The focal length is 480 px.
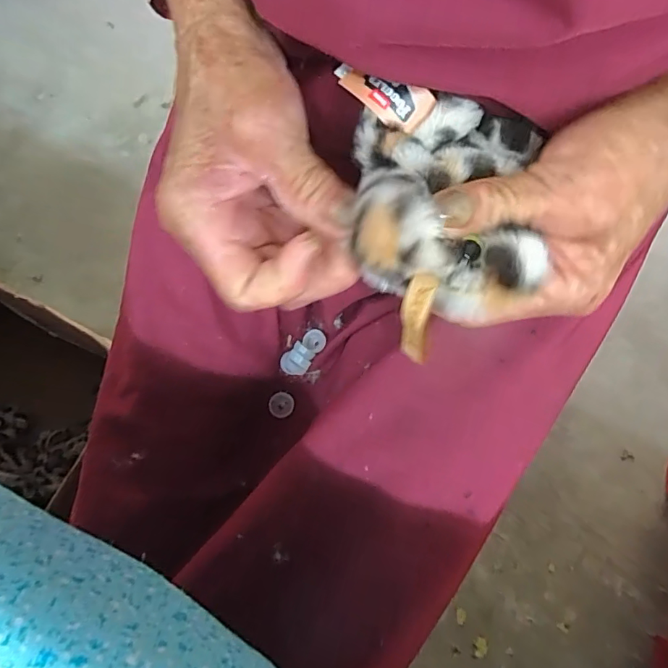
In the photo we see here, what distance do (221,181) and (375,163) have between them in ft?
0.211

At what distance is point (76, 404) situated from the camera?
759 mm

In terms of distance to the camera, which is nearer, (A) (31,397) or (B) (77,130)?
(A) (31,397)

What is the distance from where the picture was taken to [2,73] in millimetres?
1192

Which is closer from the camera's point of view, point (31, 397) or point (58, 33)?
point (31, 397)

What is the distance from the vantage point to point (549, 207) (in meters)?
0.168

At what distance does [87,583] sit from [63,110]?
1314 millimetres

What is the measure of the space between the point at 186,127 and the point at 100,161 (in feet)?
3.552

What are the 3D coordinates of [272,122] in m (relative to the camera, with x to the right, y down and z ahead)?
(-0.022, -0.078, 0.175)

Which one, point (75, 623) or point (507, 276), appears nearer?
point (75, 623)

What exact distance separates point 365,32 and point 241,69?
0.166ft

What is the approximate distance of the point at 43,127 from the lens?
1129mm

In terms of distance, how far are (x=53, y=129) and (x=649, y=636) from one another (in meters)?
1.546

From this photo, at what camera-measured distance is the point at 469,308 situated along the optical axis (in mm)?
174

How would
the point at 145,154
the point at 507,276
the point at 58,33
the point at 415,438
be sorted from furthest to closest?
the point at 58,33, the point at 145,154, the point at 415,438, the point at 507,276

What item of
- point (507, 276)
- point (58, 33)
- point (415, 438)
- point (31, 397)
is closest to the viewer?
point (507, 276)

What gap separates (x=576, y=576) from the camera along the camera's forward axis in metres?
0.787

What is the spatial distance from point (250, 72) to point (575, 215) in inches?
5.14

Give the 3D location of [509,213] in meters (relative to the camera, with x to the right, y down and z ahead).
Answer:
(0.065, -0.045, 0.176)

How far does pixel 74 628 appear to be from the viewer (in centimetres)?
11.3

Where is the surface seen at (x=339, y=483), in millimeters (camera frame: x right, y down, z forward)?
(3, 75, 241)

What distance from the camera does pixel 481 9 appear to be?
0.137 meters

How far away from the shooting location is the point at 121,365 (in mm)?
299
